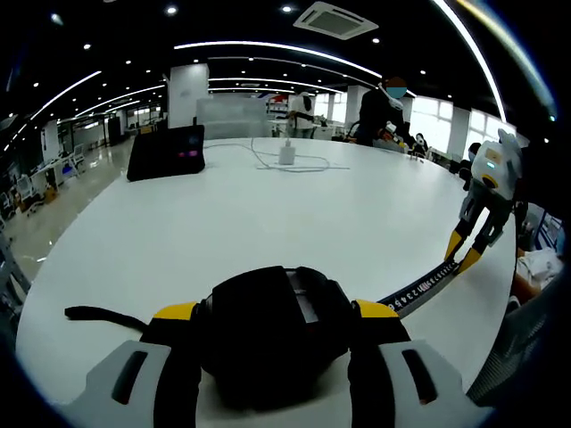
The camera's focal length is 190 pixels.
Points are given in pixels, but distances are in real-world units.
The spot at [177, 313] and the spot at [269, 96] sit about 261.5 inches from each other.
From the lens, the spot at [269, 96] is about 210.8 inches away.
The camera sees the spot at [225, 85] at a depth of 201.6 inches.
